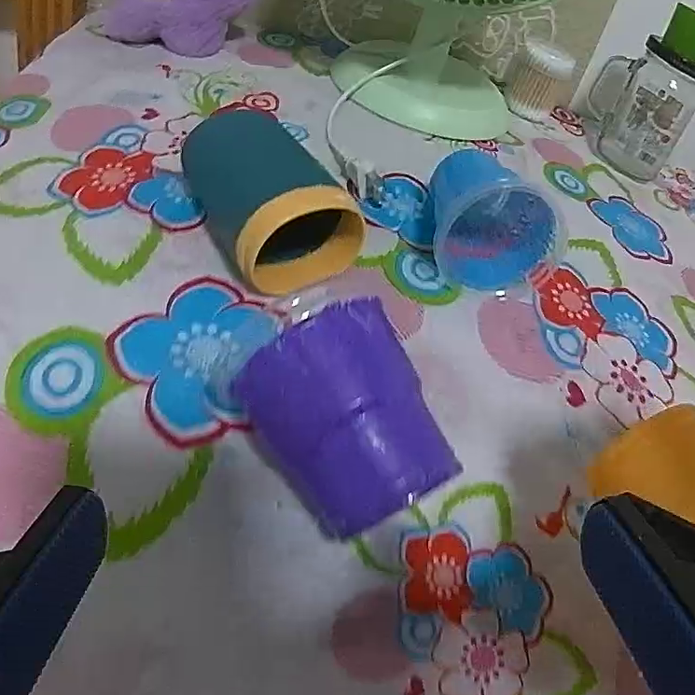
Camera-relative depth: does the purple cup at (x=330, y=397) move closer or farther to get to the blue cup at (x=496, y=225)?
Farther
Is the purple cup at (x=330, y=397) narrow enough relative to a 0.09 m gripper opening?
Yes
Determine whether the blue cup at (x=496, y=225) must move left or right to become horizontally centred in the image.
Left
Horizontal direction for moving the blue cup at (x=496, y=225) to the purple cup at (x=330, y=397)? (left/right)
Left
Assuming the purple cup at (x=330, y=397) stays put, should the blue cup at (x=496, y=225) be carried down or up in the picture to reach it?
Down
